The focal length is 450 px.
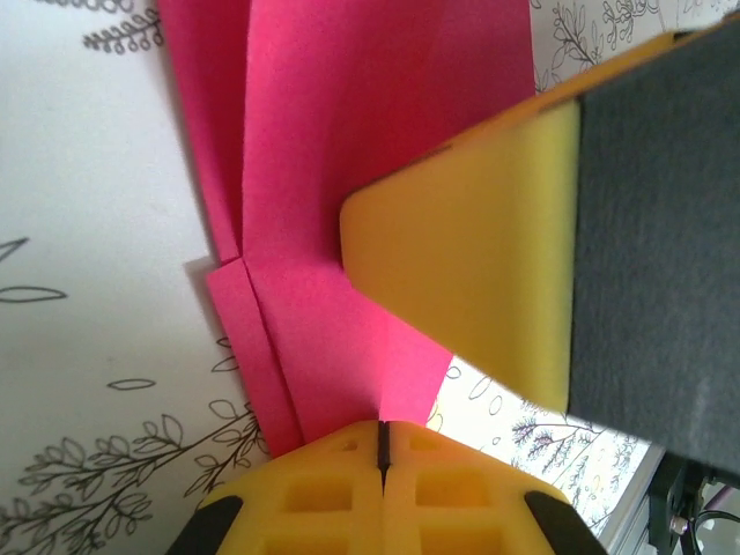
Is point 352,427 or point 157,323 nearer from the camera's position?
point 157,323

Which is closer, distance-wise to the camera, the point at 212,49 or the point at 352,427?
the point at 212,49

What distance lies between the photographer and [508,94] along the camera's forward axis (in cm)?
10.9

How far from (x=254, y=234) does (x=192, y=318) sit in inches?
0.61

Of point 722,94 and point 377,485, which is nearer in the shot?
point 722,94

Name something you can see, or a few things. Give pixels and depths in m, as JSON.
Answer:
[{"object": "paper", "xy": [347, 139], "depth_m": 0.078}]

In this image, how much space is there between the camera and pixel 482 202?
5.2 cm

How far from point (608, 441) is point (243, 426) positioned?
0.19 metres

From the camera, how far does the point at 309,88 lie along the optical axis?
0.07 m

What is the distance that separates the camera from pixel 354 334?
0.278 ft

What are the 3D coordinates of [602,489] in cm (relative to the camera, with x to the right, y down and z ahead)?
(10.8, 9.9, 21.0)

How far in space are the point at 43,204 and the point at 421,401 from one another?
0.08 metres

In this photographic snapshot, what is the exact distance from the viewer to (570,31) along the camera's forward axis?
128 millimetres

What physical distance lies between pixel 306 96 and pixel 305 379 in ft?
0.15

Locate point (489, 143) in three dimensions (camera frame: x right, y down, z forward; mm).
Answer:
(13, -15, 49)

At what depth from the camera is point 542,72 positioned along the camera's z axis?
12.1cm

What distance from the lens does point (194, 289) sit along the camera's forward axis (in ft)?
0.21

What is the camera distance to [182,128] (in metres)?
0.06
